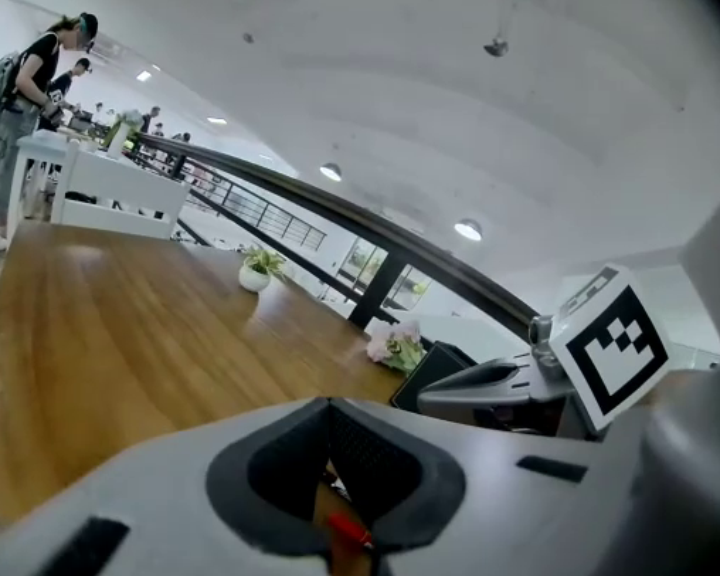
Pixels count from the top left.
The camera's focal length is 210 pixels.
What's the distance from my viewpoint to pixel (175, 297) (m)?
0.216 metres
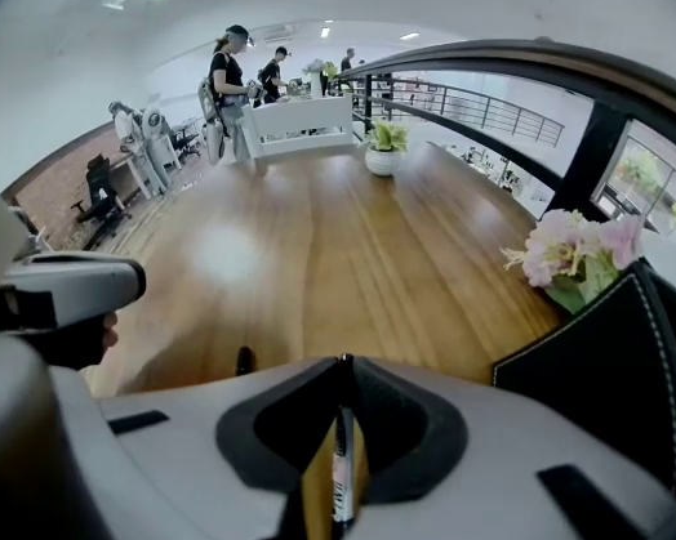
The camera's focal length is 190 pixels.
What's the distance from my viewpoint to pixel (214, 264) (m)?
0.200 metres
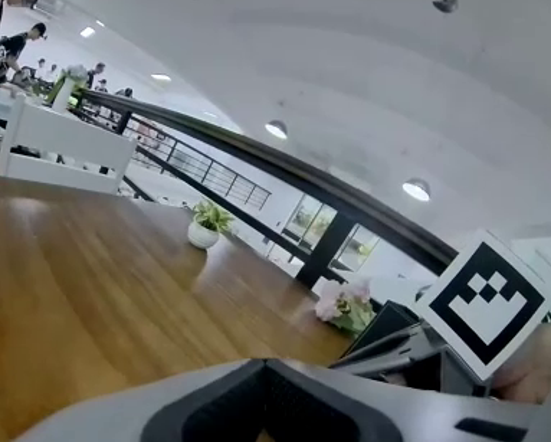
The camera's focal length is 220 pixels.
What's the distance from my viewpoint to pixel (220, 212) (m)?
0.401 metres
